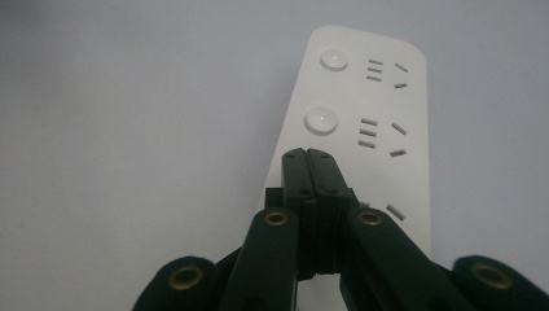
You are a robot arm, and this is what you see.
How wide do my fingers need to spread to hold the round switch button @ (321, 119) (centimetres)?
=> Approximately 1.5 cm.
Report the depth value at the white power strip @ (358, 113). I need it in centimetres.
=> Approximately 13.6 cm.
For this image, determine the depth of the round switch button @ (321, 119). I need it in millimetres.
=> Approximately 130 mm.
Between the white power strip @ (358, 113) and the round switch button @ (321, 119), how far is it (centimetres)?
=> Approximately 2.0 cm.
